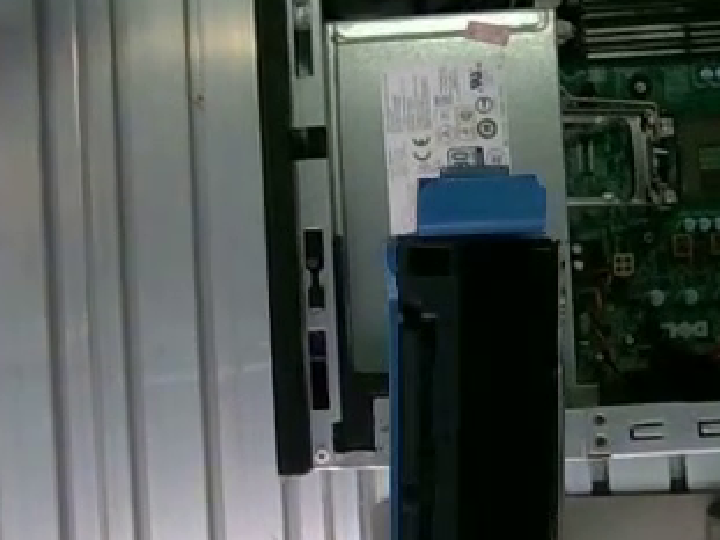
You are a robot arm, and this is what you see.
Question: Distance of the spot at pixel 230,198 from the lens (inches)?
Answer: 19.1 in

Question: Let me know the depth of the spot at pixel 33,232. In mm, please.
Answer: 495 mm

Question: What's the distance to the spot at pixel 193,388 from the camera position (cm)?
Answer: 47.8 cm

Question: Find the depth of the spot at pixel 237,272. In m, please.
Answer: 0.482 m

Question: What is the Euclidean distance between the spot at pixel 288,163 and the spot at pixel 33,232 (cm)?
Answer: 23.5 cm

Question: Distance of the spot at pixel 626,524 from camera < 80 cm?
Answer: yes

